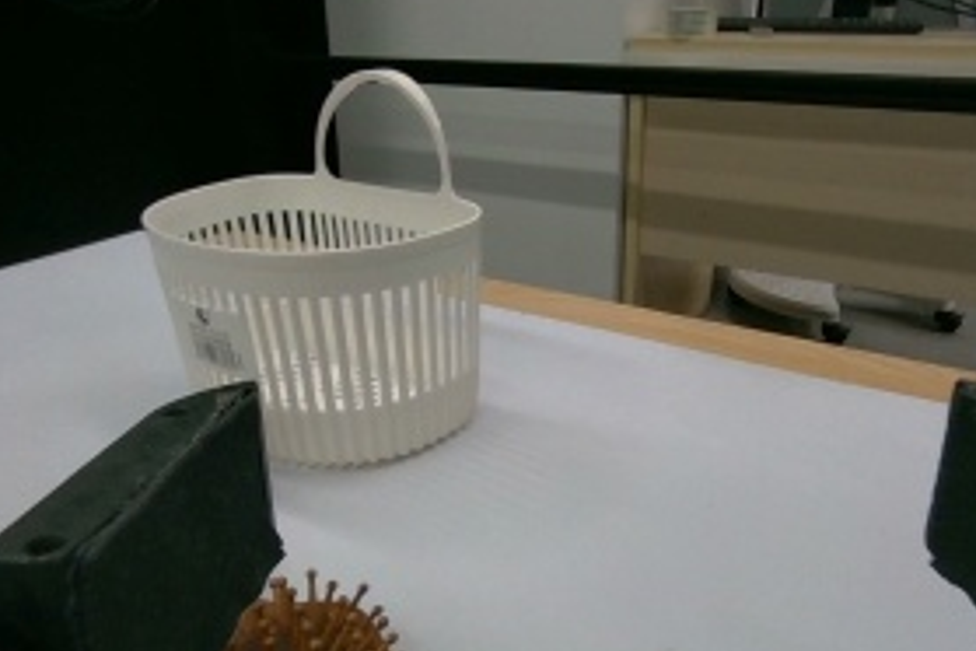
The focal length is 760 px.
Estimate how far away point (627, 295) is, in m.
1.61
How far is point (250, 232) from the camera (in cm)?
40.3
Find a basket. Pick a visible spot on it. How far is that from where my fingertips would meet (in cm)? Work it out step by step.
Where the fingertips would meet: at (593, 411), depth ≈ 11.2 cm
Basket: at (316, 267), depth ≈ 28.5 cm
Ahead = object depth − fingertip depth = 28.5 − 11.2 = 17.3 cm
Right of the fingertips ≈ -9.0 cm
Down from the fingertips ≈ -4.4 cm
Straight-line distance = √(ahead² + right² + down²) = √(17.3² + (-9.0)² + (-4.4)²) = 20.0 cm
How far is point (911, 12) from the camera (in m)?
1.75
